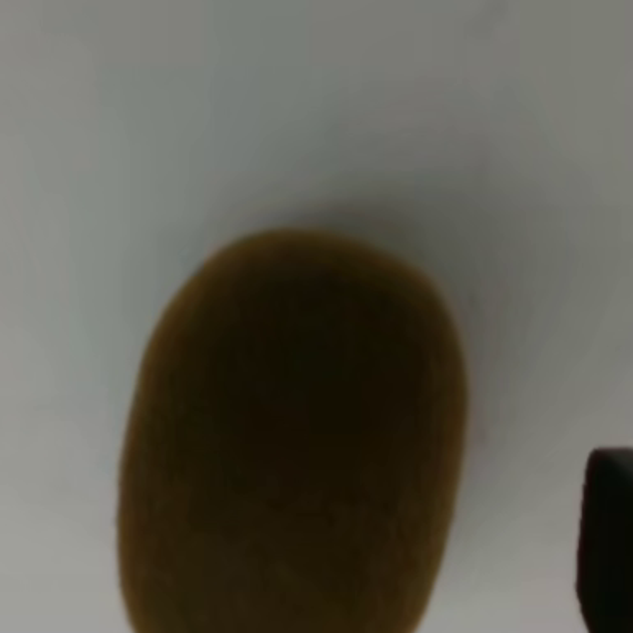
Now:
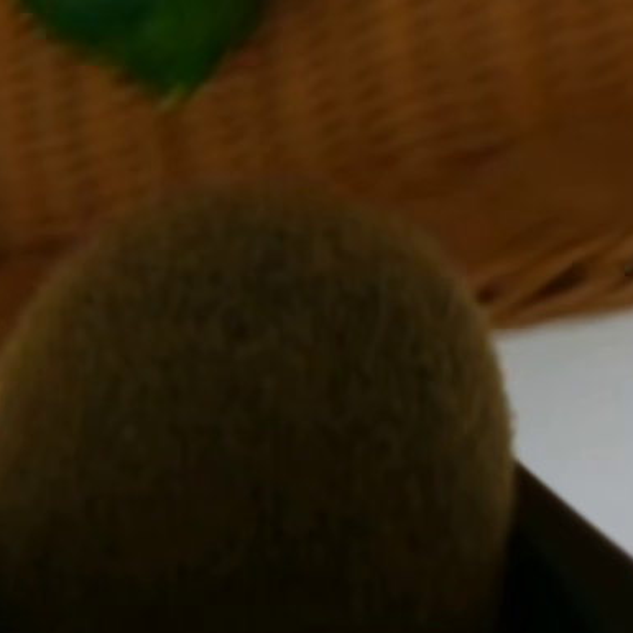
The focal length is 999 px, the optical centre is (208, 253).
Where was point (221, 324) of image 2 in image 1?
moved
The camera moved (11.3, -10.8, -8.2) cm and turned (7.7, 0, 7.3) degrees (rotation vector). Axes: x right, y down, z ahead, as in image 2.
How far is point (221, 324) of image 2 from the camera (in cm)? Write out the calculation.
Match in image 1: it moved, so can't triangulate
Depth by eye: about 10.8 cm
